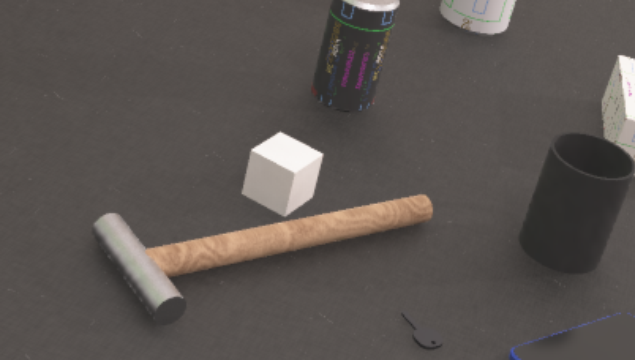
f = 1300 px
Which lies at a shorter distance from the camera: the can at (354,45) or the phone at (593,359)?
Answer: phone
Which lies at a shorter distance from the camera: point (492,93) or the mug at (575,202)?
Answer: mug at (575,202)
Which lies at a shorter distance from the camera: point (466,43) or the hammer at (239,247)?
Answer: hammer at (239,247)
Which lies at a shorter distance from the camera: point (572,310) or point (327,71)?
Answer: point (572,310)
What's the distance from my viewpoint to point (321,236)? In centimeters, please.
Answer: 109.1
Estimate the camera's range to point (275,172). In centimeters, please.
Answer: 112.0
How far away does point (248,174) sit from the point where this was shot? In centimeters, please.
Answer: 113.7
